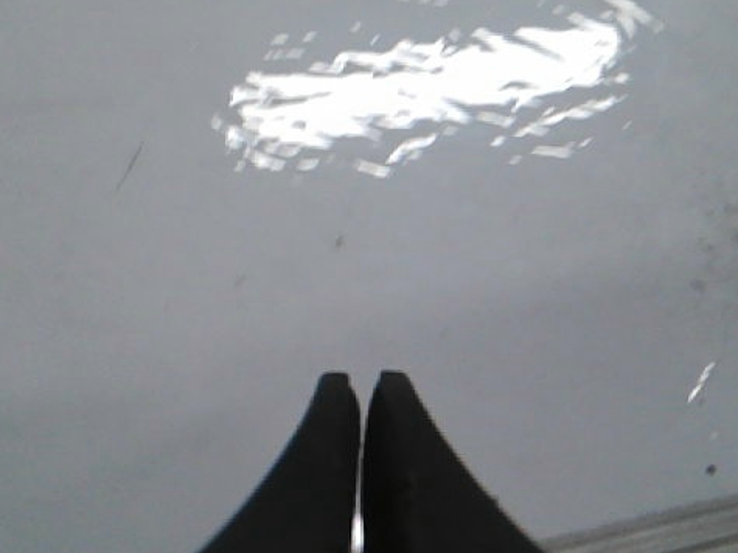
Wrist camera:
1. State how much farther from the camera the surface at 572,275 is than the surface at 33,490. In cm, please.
It's 3.8 centimeters deeper.
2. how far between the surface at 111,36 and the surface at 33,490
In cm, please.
Approximately 14.0 centimeters.
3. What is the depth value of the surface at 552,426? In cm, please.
25.7 centimeters, roughly.
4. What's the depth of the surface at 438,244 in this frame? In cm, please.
Somewhere near 25.4 centimeters.
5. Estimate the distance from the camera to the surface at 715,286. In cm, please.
About 27.1 centimeters.
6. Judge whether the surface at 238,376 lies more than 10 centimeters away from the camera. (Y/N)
Y
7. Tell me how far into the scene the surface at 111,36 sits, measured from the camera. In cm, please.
Around 24.5 centimeters.
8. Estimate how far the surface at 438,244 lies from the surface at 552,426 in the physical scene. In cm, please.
I get 7.0 centimeters.
